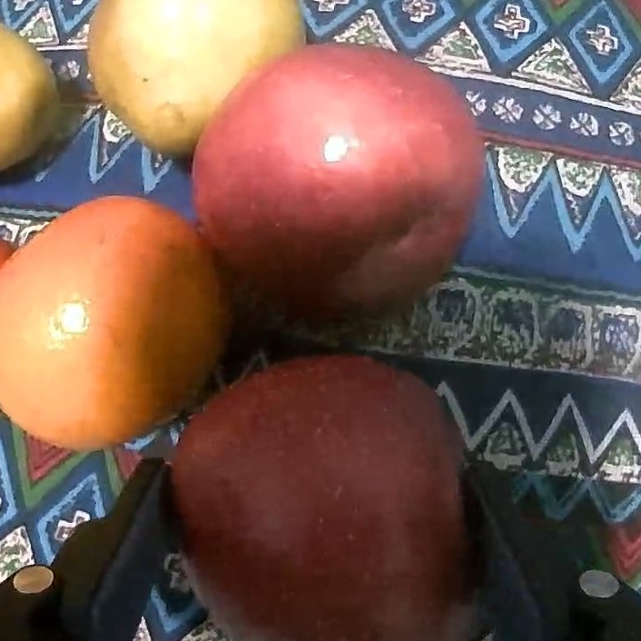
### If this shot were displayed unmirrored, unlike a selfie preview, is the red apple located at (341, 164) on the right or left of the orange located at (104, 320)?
right

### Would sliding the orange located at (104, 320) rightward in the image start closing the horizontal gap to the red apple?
yes

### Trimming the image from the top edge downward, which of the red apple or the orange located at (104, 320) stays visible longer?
the orange

